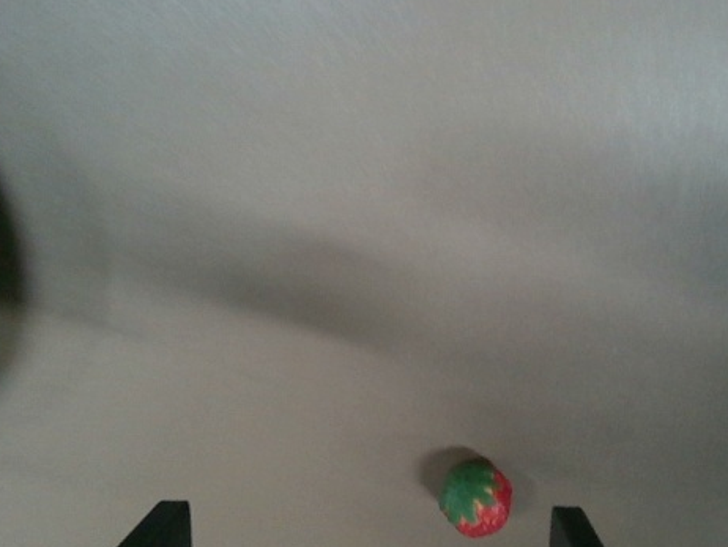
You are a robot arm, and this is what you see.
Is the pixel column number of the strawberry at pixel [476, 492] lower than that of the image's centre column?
no
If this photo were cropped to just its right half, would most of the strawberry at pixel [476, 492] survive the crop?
yes
